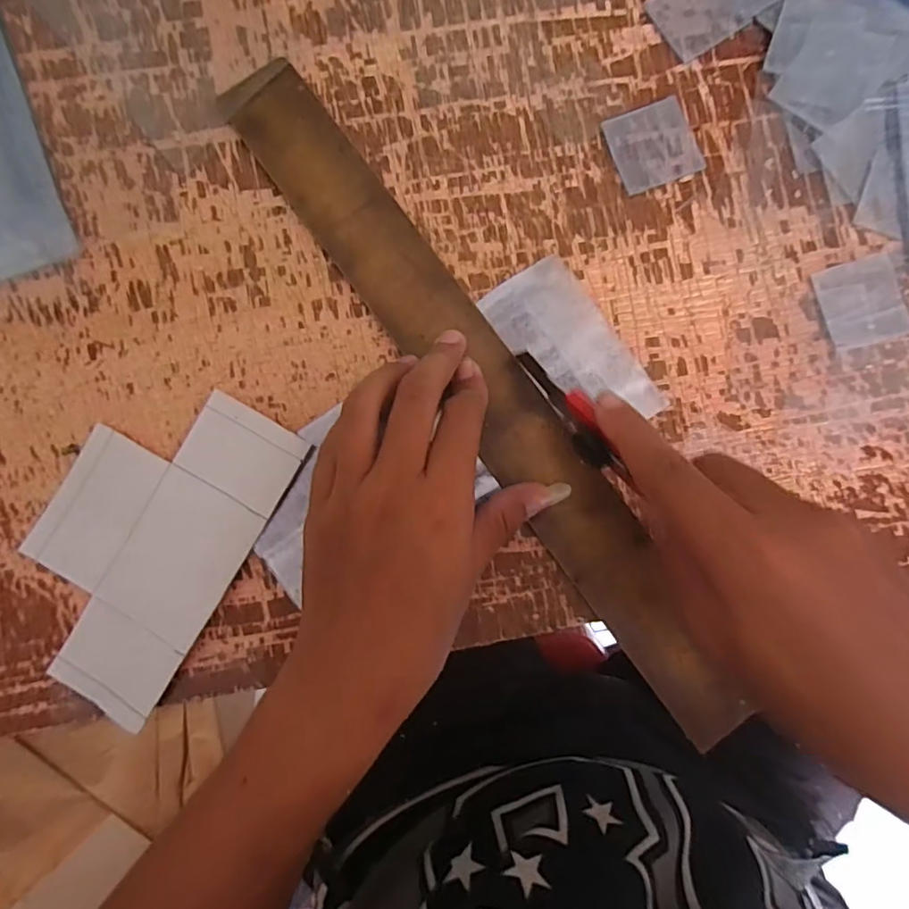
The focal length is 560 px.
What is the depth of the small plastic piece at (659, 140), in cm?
31.6
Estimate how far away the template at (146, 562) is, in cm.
28.8
